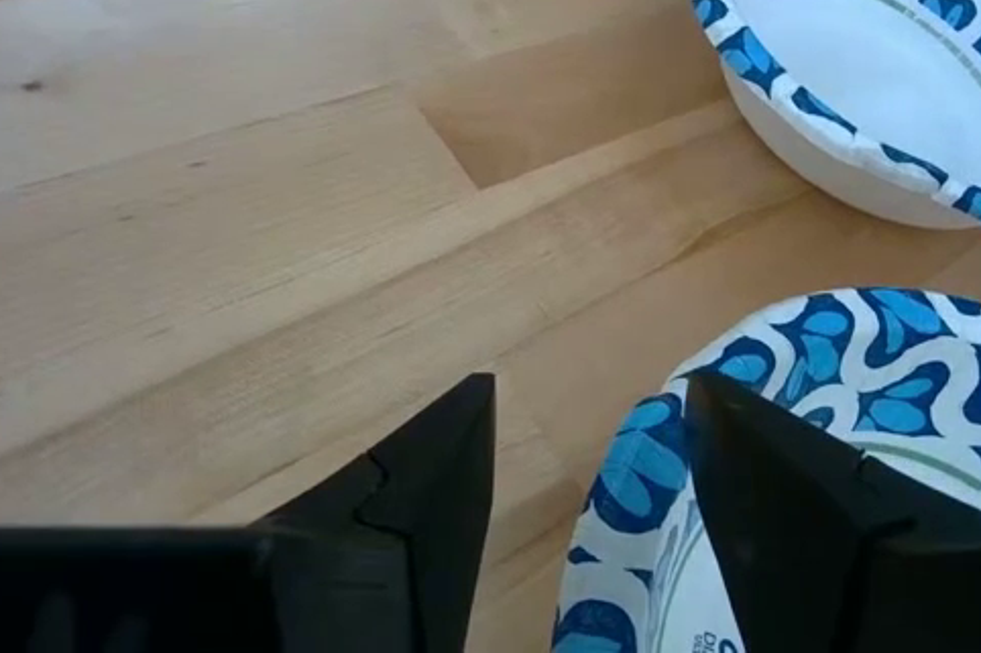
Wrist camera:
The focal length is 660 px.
- Up/down (gripper camera) from the gripper's centerline to the bowl near (941, 90): up
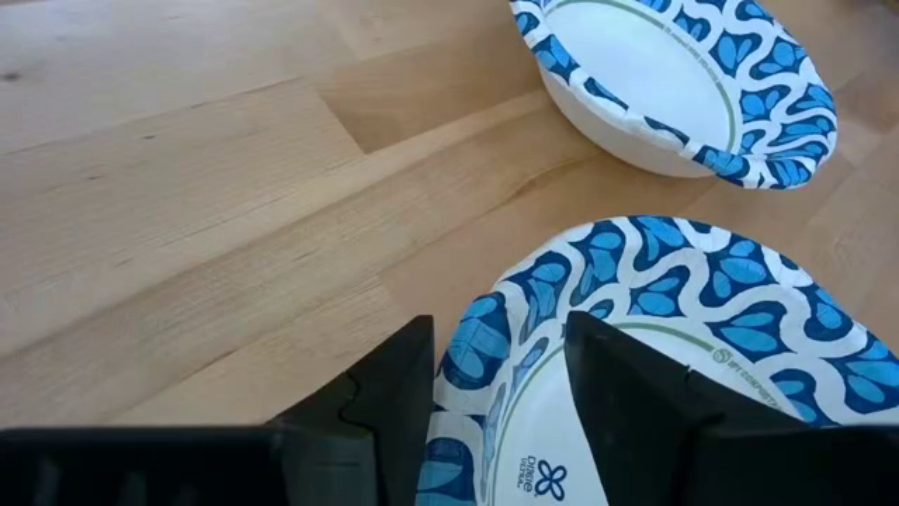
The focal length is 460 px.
- Up/down (gripper camera) from the gripper's centerline to the bowl near (681, 79): up
